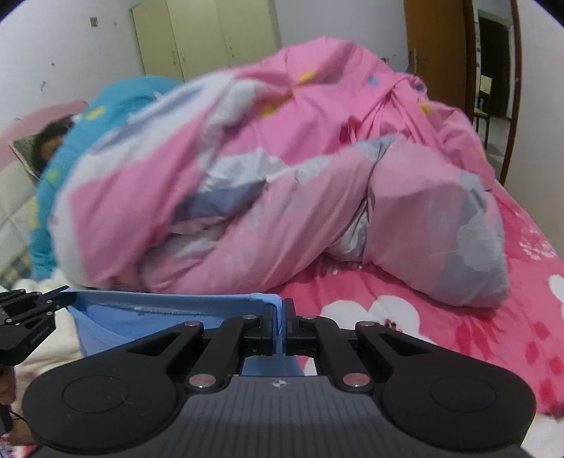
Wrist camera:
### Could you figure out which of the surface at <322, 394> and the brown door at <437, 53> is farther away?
The brown door at <437, 53>.

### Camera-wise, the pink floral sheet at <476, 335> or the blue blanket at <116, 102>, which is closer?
The pink floral sheet.

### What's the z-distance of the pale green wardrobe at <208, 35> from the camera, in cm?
Approx. 138.9 centimeters.

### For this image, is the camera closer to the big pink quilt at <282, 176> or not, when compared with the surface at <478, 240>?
No.

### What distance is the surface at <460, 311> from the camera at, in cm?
Approx. 39.7 centimeters.

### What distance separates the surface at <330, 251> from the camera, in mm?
Approx. 496 millimeters.

